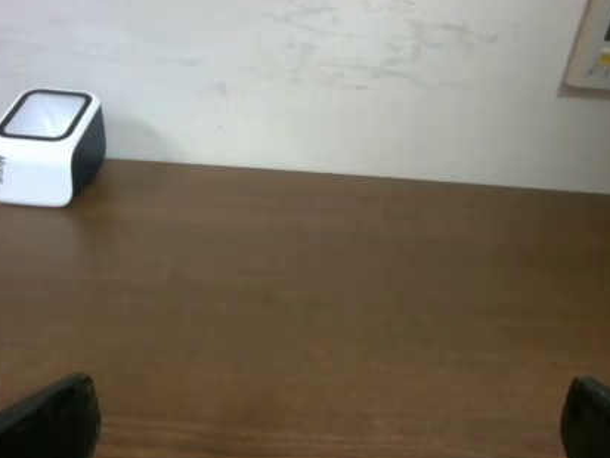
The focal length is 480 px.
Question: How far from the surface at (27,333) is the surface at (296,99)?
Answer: I get 39.2 centimeters.

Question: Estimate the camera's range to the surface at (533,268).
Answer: Roughly 47.3 centimeters.

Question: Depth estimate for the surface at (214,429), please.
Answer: Looks like 28.5 centimeters.

